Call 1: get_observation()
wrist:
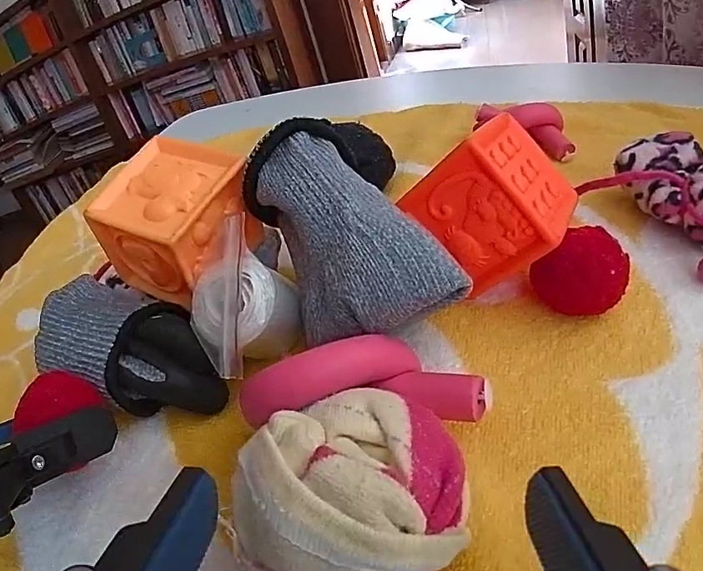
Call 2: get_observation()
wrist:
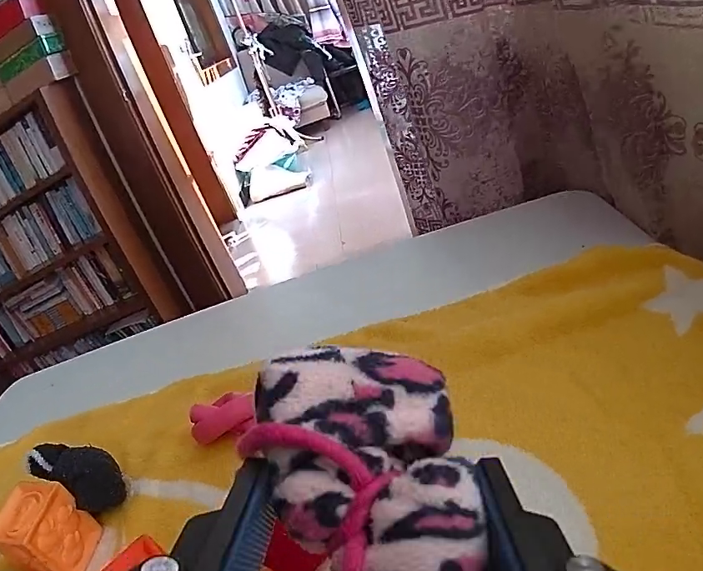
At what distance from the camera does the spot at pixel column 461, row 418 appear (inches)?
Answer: 11.3 inches
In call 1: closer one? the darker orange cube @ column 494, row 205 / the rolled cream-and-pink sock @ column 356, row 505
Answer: the rolled cream-and-pink sock
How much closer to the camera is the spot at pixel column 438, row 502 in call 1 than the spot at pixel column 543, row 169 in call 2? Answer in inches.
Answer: 16.1 inches
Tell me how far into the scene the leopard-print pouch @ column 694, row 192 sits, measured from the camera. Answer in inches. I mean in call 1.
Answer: 8.0 inches
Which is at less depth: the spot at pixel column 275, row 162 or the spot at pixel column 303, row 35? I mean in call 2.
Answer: the spot at pixel column 275, row 162
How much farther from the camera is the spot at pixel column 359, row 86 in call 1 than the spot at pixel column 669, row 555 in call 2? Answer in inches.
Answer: 14.7 inches
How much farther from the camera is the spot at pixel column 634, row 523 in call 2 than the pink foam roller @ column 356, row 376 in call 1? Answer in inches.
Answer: 1.0 inches
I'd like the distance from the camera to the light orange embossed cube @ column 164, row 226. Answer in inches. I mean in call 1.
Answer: 7.6 inches
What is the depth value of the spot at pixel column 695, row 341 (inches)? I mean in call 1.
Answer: 6.9 inches
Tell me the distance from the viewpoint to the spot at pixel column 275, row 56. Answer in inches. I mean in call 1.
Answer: 61.3 inches
